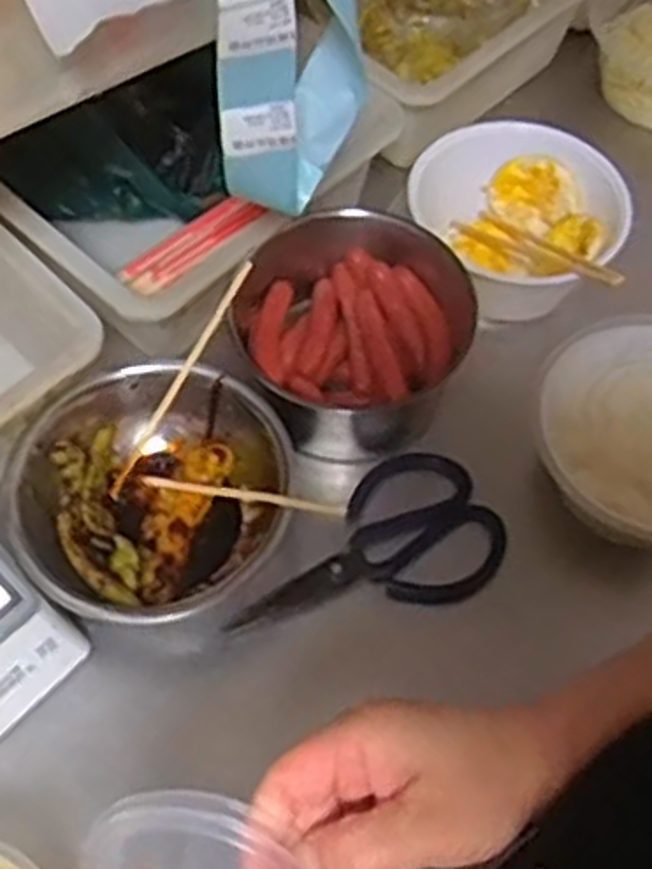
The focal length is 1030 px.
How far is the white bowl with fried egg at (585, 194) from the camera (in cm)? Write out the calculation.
Edge pixels: (438, 139), (556, 308)
True size ~ 16.3 cm
Size in the image = sqrt((556 - 438)**2 + (308 - 139)**2) = 206 px
Distance from the camera = focal length * true size / size in the image = 1030 * 16.3 / 206 = 81.5 cm
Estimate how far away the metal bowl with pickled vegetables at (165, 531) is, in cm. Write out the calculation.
Edge pixels: (6, 487), (291, 487)
True size ~ 19.0 cm
Size in the image = 291 - 6 = 285 px
Distance from the camera = focal length * true size / size in the image = 1030 * 19.0 / 285 = 68.7 cm
